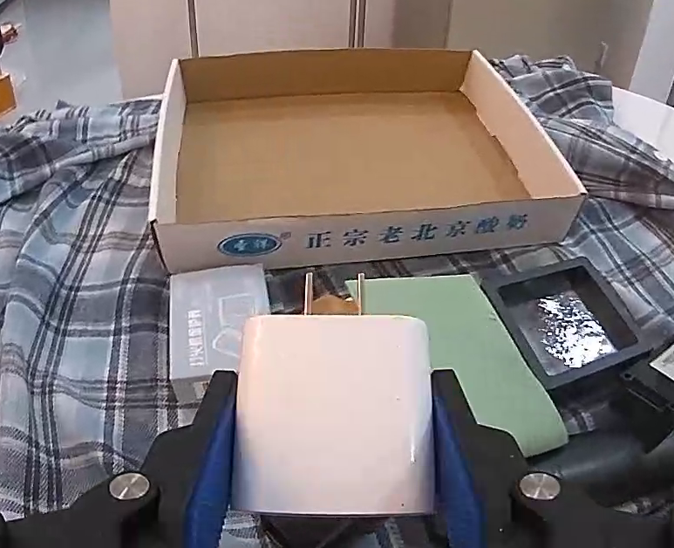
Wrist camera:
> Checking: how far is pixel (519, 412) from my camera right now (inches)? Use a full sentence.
The camera is separated from pixel (519, 412) by 8.0 inches.
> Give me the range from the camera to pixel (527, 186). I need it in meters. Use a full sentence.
Pixel (527, 186) has a depth from the camera of 0.346 meters.
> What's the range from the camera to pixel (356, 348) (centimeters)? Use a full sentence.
Relative to the camera, pixel (356, 348) sits at a depth of 11.2 centimeters.
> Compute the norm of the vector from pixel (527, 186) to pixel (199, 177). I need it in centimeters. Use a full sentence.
The estimated distance from pixel (199, 177) to pixel (527, 186) is 21.9 centimeters.
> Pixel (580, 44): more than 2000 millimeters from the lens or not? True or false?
False.
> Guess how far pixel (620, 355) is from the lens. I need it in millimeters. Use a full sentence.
The range from the camera to pixel (620, 355) is 227 millimeters.
